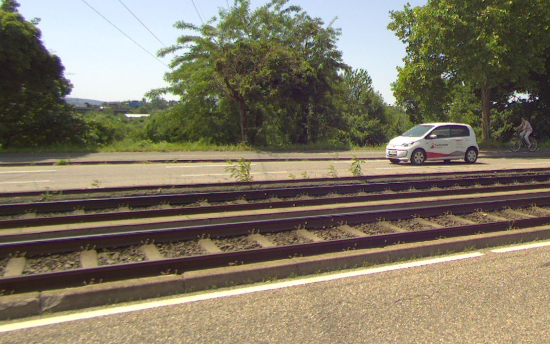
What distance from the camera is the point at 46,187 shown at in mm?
10186

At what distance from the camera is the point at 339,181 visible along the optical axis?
1132 cm

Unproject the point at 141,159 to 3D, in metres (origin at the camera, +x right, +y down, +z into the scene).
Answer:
(-4.29, -0.45, 18.52)

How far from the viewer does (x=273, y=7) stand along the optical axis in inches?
1497

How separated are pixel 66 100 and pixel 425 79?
1769 cm

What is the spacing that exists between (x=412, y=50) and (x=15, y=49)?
61.3 ft

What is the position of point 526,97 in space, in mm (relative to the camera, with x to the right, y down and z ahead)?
(19426, -5386, 37796)

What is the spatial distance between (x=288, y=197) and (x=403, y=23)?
2087 centimetres

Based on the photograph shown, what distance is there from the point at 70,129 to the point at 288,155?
13.3 m

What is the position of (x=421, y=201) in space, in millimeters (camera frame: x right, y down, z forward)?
(2573, 509, 9006)

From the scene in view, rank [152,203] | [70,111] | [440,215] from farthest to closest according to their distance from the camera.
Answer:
1. [70,111]
2. [152,203]
3. [440,215]

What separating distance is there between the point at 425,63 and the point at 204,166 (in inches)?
570

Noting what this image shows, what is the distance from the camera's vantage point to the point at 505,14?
935 inches

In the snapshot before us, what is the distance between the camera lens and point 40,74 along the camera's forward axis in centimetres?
2203

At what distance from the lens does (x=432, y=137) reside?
18161mm

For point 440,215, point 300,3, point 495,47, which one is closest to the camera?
point 440,215

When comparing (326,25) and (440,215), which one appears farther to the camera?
(326,25)

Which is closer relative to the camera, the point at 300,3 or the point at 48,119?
the point at 48,119

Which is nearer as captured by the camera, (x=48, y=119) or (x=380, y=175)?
(x=380, y=175)

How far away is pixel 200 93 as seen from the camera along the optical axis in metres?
36.4

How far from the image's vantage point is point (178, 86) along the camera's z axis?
3680 centimetres

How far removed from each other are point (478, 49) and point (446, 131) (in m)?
6.88

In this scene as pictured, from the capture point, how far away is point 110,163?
1643 centimetres
